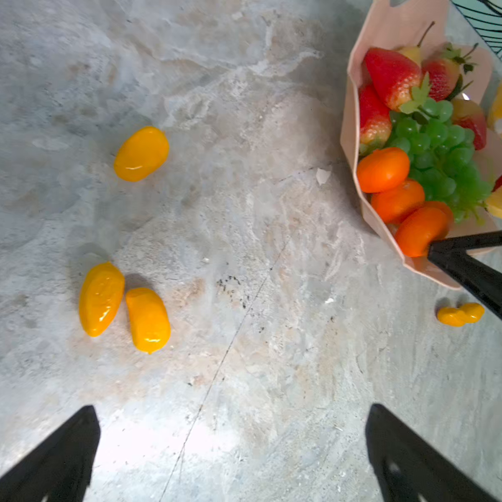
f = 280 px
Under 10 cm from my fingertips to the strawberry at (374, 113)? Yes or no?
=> No
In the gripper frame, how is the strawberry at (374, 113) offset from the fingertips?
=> 12.8 cm to the right, then 8.3 cm up, then 21.3 cm forward
